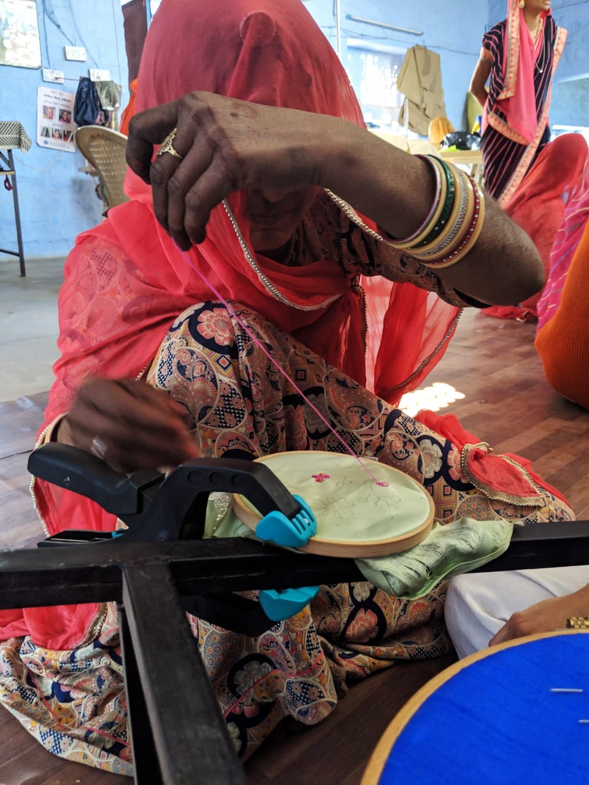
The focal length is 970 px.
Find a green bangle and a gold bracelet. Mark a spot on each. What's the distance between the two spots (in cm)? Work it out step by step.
Green bangle: pixel (446, 206), depth ≈ 74.2 cm
Gold bracelet: pixel (435, 212), depth ≈ 74.2 cm
Difference in the image plane ≈ 1.0 cm
Depth difference = 74.2 − 74.2 = 0.0 cm
Straight-line distance = √(difference in the image plane² + depth difference²) = √(1.0² + 0.0²) = 1.0 cm
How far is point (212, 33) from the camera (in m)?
0.763
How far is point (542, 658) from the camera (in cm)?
53.2
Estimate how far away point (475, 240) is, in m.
0.762
